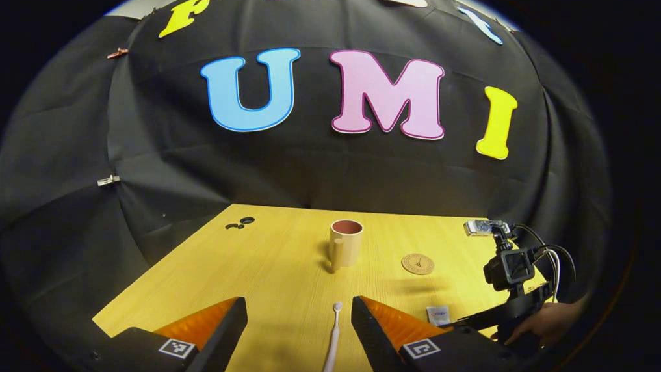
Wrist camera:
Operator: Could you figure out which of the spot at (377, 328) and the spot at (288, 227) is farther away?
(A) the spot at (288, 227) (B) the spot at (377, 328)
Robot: A
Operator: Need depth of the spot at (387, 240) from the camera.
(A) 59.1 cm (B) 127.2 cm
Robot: A
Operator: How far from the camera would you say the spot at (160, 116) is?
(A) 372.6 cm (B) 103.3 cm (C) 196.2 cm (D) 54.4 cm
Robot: D
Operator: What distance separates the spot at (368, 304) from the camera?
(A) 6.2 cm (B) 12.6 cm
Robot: B
